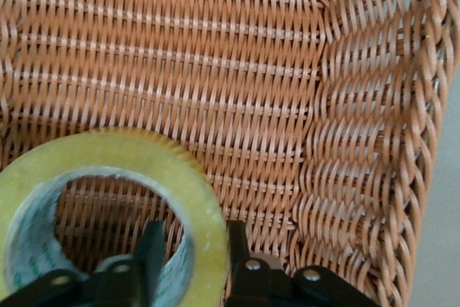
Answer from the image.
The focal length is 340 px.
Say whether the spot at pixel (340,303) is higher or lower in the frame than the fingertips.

lower

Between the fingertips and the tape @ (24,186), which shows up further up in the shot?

the tape @ (24,186)

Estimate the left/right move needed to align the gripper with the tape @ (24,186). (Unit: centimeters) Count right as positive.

-7.3

